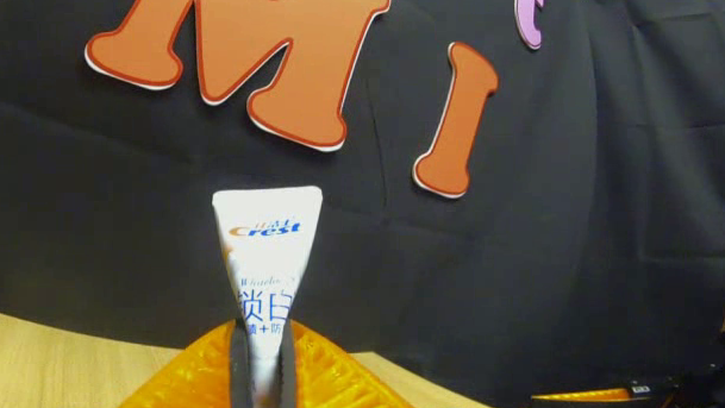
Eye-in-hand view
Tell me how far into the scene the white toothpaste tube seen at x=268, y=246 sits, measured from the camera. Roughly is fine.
14 cm
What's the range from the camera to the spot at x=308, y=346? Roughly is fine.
12 cm
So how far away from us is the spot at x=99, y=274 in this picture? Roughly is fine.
44 cm
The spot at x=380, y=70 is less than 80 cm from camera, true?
yes
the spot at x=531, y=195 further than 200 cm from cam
no
